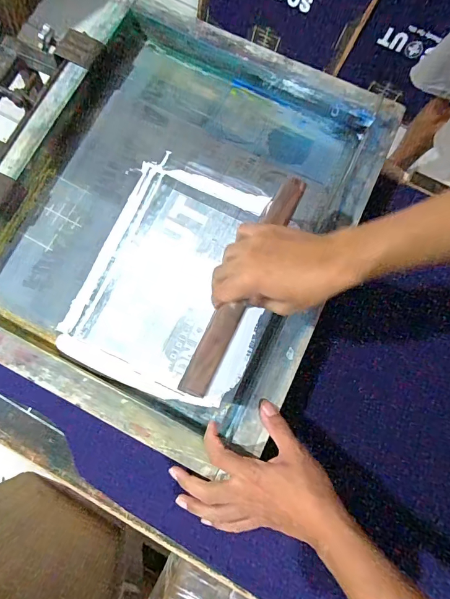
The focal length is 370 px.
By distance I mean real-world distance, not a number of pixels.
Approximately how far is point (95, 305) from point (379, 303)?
0.36m

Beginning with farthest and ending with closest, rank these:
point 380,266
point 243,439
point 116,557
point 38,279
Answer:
1. point 116,557
2. point 38,279
3. point 243,439
4. point 380,266

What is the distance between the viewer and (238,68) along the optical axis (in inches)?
22.80

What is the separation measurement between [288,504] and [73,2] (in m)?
2.14

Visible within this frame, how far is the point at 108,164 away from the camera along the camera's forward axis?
0.54m

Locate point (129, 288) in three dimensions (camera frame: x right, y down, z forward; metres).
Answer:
(-0.135, -0.015, 0.499)

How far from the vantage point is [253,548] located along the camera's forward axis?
460mm

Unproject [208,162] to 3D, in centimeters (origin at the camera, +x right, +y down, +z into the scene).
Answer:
(-2.9, -20.7, 56.2)

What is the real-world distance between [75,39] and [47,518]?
0.96 m

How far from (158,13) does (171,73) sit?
3.24 inches

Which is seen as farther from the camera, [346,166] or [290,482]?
[346,166]

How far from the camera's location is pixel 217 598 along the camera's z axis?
1.546 ft

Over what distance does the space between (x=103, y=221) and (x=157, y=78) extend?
0.26m

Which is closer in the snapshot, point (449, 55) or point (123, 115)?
point (123, 115)

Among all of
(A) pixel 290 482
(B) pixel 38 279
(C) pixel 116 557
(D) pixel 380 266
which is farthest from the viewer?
(C) pixel 116 557

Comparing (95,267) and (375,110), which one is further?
(375,110)

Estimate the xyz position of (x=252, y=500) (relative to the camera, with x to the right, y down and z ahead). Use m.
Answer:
(0.026, 0.213, 0.402)

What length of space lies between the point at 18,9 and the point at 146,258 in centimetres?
179.2

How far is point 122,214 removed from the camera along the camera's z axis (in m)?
0.53

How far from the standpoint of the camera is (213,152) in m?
0.57

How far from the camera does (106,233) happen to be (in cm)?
51.8

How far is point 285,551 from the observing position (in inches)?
18.16

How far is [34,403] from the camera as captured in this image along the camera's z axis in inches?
17.93
